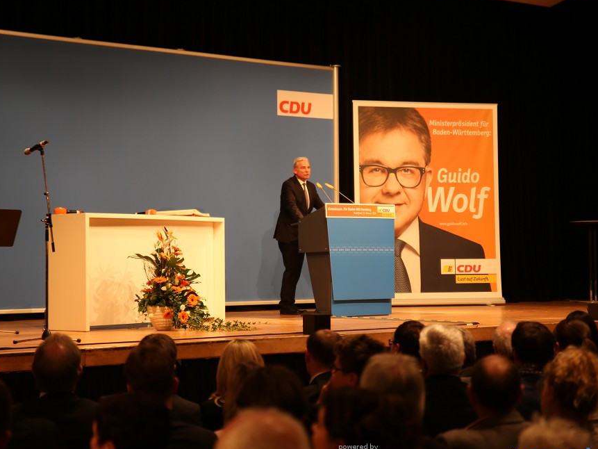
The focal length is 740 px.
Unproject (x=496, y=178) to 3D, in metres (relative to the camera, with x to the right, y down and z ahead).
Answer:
(2.39, -0.55, 8.93)

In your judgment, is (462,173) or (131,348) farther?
(462,173)

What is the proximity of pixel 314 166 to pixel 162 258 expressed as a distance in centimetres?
337

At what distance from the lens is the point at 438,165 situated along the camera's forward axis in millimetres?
8840

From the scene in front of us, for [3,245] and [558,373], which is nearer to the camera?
[558,373]

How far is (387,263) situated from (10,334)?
10.7 feet

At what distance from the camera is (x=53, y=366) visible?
2.68 m

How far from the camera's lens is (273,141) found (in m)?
8.39

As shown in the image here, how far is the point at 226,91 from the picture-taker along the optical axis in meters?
8.14

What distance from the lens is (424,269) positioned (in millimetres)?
8651

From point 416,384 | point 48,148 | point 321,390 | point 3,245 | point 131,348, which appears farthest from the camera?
point 48,148

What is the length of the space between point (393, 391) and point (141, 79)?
6225 millimetres

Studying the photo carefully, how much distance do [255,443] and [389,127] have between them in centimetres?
776

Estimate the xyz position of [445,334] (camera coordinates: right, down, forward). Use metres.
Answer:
(0.58, 0.44, 2.92)

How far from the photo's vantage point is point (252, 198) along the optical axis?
824cm

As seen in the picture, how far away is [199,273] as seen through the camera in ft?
20.1

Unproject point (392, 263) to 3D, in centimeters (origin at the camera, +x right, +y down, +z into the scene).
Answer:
(86, 36, 673)

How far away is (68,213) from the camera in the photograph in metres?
5.55

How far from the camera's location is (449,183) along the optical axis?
8.86 metres

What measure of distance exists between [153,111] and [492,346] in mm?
4218

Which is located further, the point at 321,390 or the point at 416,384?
the point at 321,390

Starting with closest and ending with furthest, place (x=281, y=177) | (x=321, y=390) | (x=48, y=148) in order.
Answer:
(x=321, y=390) < (x=48, y=148) < (x=281, y=177)

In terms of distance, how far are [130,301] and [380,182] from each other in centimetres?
384
